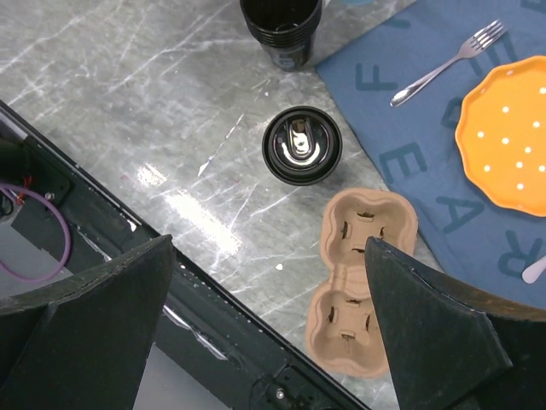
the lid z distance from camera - 0.363 m.
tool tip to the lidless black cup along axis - 0.371 m.
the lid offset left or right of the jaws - Right: 0.029 m.
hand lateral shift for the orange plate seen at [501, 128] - Right: 0.288 m.
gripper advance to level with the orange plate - 0.267 m.
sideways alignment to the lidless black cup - Right: 0.008 m.
